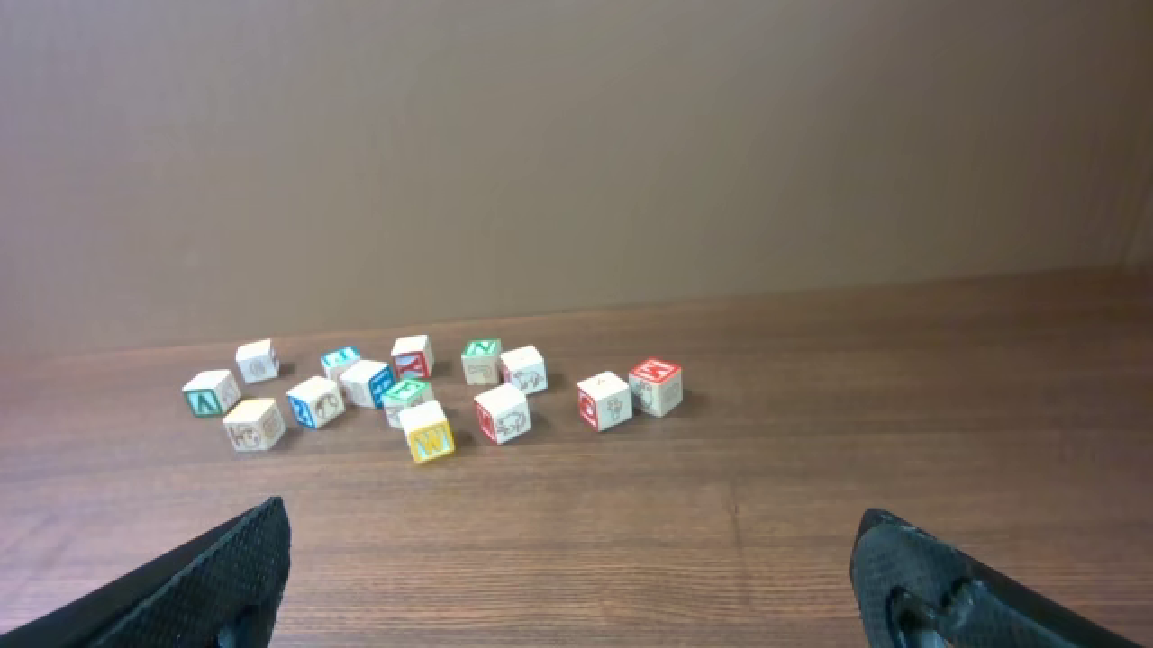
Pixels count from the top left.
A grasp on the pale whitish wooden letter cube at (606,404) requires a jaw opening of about 1.5 inches.
